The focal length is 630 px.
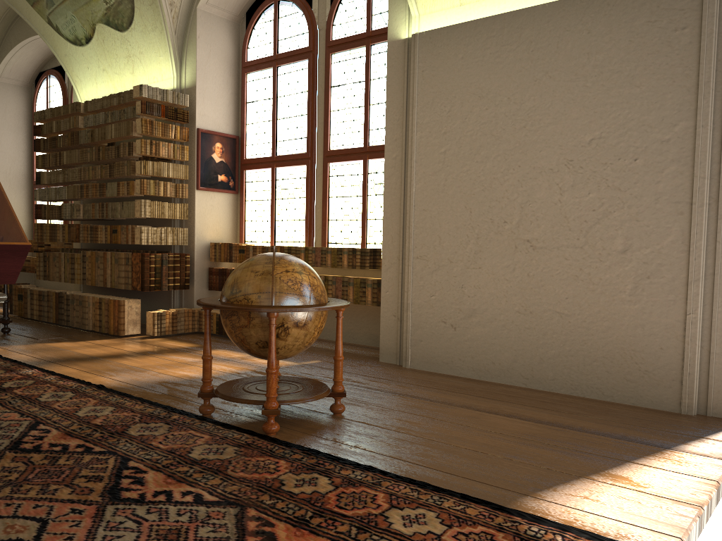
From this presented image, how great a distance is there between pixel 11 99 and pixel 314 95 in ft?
32.0

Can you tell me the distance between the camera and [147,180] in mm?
9542

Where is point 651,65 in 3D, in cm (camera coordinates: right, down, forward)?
(269, -201, 579)

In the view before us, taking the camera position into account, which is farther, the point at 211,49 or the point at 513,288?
the point at 211,49

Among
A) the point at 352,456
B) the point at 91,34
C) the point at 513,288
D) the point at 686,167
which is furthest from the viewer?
the point at 91,34

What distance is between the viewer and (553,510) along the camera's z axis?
3.51m

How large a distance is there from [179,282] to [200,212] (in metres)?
1.22

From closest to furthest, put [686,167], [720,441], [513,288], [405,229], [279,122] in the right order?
1. [720,441]
2. [686,167]
3. [513,288]
4. [405,229]
5. [279,122]

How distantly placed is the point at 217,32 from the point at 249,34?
1.78 ft

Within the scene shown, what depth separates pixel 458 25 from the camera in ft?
23.0

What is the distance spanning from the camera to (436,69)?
721 cm

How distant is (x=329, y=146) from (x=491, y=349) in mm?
4331

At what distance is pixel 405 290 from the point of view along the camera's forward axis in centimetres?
758

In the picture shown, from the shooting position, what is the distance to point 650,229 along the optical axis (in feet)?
19.1

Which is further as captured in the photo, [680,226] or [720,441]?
[680,226]

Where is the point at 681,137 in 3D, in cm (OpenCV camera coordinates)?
(289, -132, 564)

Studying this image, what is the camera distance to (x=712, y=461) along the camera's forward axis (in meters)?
4.39

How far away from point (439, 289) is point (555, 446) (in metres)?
2.90

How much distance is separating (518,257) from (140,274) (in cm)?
582

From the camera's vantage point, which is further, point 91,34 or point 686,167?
point 91,34

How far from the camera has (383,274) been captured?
25.9 feet

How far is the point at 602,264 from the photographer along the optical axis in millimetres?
6112

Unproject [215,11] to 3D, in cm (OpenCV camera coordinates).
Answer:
(-240, -448, 1031)
